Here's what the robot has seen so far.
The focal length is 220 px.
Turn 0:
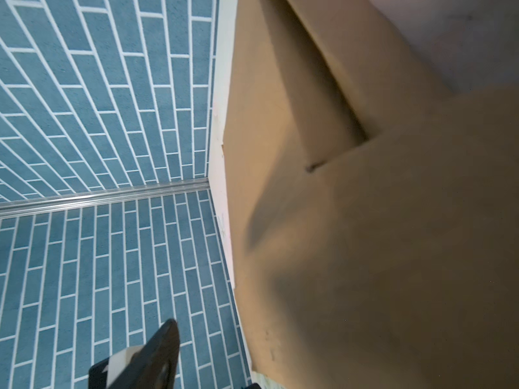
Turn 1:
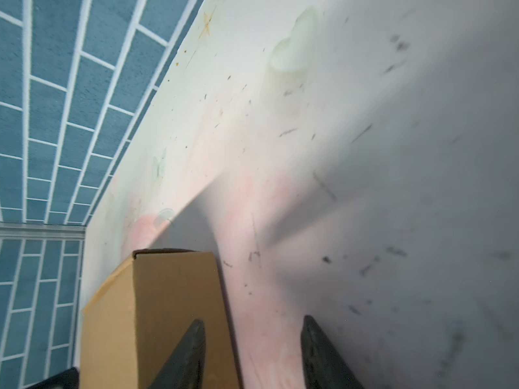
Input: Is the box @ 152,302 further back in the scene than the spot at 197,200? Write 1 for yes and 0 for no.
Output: 0
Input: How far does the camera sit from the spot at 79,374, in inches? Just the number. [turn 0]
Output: 19.8
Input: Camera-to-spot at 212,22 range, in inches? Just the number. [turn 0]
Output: 15.9
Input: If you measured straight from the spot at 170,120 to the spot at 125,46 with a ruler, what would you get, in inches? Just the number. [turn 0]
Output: 7.0
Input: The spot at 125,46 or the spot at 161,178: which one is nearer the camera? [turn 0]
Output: spot at 125,46
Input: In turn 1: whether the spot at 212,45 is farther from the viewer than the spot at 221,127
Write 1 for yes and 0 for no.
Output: 1
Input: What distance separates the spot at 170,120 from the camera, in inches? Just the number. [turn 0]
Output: 21.8
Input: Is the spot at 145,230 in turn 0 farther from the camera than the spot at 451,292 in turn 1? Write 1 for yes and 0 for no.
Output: 1
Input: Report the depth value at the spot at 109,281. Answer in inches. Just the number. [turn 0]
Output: 24.2
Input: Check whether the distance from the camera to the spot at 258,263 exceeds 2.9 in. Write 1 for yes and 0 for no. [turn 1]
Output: 1
